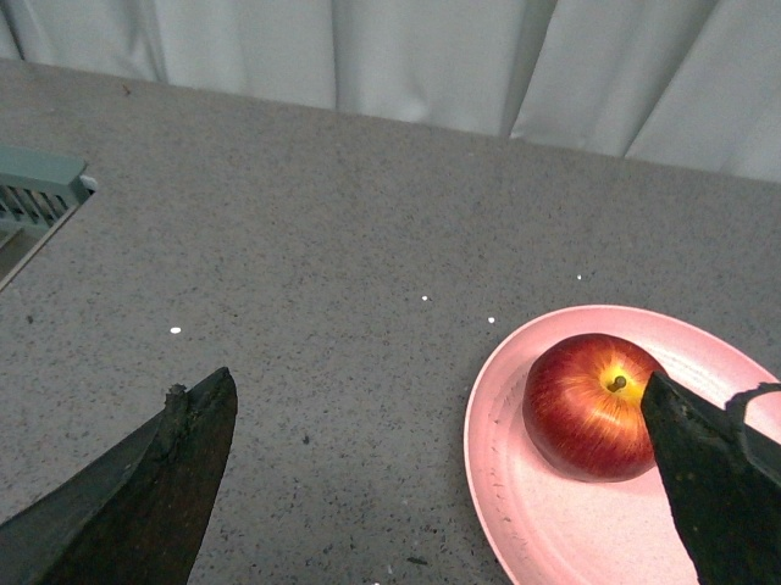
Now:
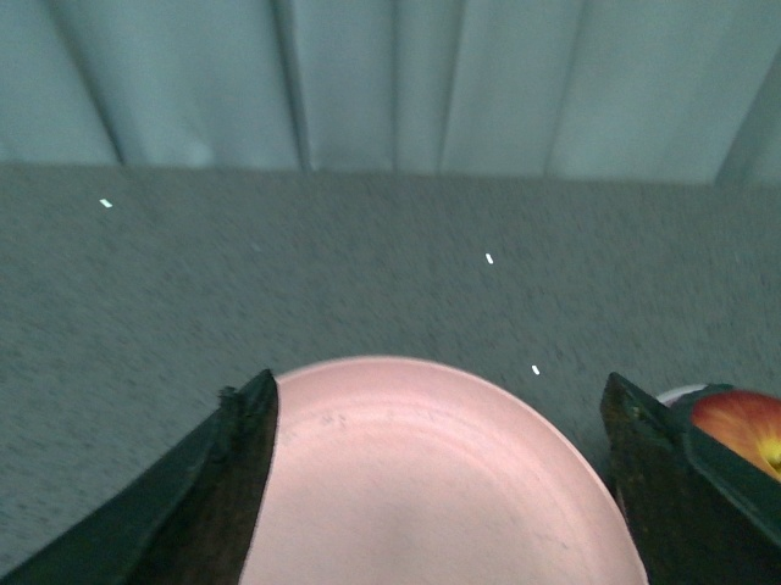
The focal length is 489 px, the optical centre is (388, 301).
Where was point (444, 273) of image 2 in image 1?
[644, 247]
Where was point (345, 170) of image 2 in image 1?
[541, 142]
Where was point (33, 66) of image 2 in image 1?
[297, 16]
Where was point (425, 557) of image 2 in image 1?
hidden
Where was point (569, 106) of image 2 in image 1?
[772, 111]
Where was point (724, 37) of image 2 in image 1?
out of view
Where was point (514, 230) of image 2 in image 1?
[699, 218]
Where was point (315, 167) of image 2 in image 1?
[513, 135]
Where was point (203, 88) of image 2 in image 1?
[440, 53]
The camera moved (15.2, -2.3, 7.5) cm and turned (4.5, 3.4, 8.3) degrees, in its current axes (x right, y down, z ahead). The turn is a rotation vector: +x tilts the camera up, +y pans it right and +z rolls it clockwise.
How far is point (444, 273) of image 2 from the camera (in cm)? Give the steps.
Same point in image 1: (644, 247)
Lens distortion: small
Corrected for the turn = (644, 247) rotated by (-4.5, -3.4, -8.3) degrees = (599, 254)
Shift in x = 599 - 444 = 155 px
Pixels from centre = 599 - 388 = 211 px
Depth = (focal length · move right - pixels from centre · move ahead) / shift = (489 · 15.2 - 211 · 7.5) / 155 = (7432.8 - 1582.5) / 155 = 5850.3 / 155 = 37.7 cm
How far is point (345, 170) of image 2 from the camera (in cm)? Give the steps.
Same point in image 1: (541, 142)
Lens distortion: small
Corrected for the turn = (541, 142) rotated by (-4.5, -3.4, -8.3) degrees = (486, 168)
Shift in x = 486 - 345 = 141 px
Pixels from centre = 486 - 388 = 98 px
Depth = (focal length · move right - pixels from centre · move ahead) / shift = (489 · 15.2 - 98 · 7.5) / 141 = (7432.8 - 735) / 141 = 6697.8 / 141 = 47.5 cm
